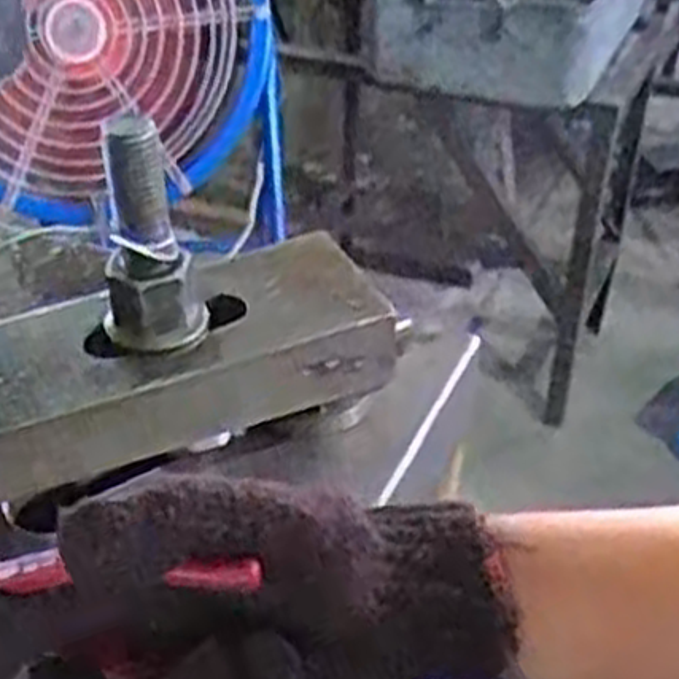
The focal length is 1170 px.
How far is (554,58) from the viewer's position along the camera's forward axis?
5.580 feet

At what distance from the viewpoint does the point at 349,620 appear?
0.37m

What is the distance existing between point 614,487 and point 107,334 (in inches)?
61.23

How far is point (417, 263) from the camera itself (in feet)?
7.90

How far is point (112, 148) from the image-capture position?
48.1 cm

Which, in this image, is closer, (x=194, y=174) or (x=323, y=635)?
(x=323, y=635)

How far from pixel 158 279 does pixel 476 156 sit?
2015 millimetres

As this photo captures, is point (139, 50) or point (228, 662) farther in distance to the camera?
point (139, 50)

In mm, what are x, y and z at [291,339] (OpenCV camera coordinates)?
(-22, 0, 540)

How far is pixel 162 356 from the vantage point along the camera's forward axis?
1.723ft

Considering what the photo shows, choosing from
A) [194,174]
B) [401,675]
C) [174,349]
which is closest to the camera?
[401,675]

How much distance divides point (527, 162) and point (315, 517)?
232.0 centimetres

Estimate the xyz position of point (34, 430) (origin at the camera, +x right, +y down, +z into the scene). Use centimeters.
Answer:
(-13.1, 3.8, 49.4)

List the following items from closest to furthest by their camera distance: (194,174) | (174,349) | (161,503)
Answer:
1. (161,503)
2. (174,349)
3. (194,174)

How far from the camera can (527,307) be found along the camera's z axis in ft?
7.85

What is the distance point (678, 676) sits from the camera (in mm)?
404

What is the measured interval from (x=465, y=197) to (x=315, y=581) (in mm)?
2136

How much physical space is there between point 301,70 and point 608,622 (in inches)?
76.11

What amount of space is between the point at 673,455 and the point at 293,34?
102.4 cm

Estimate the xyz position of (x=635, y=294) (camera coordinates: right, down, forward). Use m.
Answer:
(0.579, -0.082, 2.423)

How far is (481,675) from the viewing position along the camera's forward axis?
403 mm

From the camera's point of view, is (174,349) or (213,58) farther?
(213,58)

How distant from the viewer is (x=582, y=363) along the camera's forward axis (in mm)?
2267
